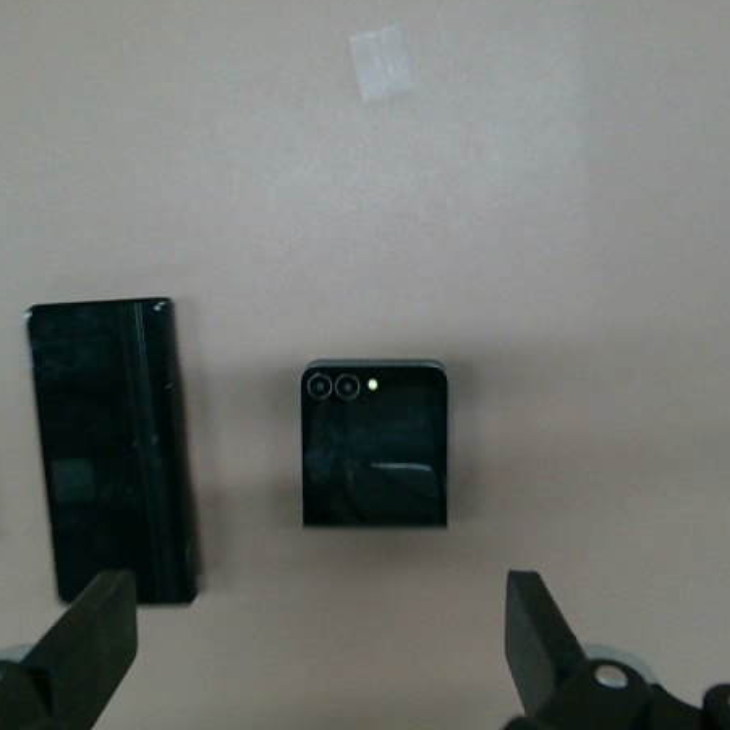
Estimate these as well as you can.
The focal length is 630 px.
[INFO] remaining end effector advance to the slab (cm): 14.7
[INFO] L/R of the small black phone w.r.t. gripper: right
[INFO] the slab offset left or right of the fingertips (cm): 11.4 left
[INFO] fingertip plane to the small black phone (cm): 13.8
